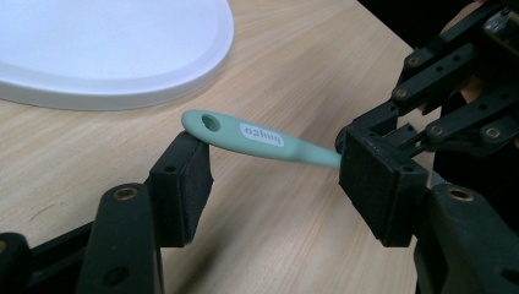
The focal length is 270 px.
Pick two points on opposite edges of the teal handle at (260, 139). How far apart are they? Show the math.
True size ≈ 1.1 cm
Edges: (256, 155), (265, 126)
Size in pixels = √((265 - 256)² + (155 - 126)²) = 30 px
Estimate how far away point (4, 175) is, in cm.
10.7
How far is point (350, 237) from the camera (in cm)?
17.0
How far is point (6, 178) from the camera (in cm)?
10.7
